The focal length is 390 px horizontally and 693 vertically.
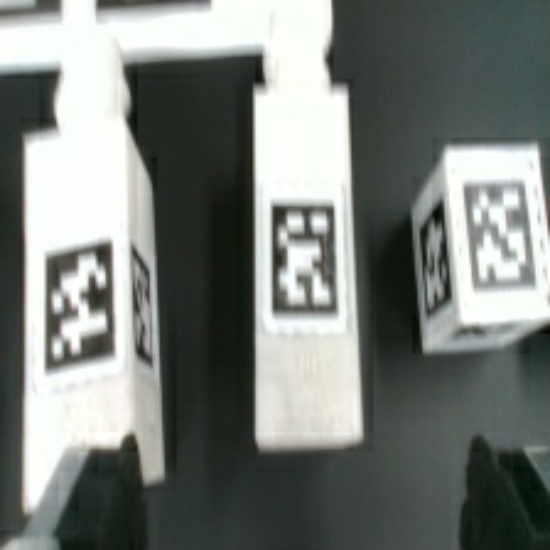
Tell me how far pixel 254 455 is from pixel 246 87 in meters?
0.082

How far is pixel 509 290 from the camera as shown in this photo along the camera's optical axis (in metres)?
0.118

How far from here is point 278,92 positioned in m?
0.126

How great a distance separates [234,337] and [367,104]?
76 millimetres

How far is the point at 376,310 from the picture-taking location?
0.480 ft

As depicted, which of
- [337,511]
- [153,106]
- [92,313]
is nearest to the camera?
[92,313]

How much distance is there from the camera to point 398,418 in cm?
14.0

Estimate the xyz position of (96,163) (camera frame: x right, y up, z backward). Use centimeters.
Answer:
(-5.6, 1.9, -12.0)

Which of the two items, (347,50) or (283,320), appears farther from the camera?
(347,50)

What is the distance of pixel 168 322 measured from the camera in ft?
0.469

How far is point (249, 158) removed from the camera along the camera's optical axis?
0.505 feet

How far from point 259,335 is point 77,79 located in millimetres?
81

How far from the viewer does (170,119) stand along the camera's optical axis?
0.510ft

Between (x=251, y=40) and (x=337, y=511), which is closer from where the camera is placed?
(x=337, y=511)

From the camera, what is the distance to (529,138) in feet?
0.521

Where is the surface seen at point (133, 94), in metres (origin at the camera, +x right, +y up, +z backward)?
(-0.058, 0.040, -0.156)

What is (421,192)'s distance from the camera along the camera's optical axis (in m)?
0.143

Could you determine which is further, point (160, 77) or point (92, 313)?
point (160, 77)

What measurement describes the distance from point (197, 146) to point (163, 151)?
0.013m

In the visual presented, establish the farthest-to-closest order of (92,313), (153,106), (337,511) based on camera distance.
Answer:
(153,106)
(337,511)
(92,313)

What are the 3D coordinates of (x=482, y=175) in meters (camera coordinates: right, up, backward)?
(0.064, 0.017, -0.123)

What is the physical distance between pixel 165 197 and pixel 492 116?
13.3 centimetres

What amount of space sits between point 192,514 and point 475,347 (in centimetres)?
10.6
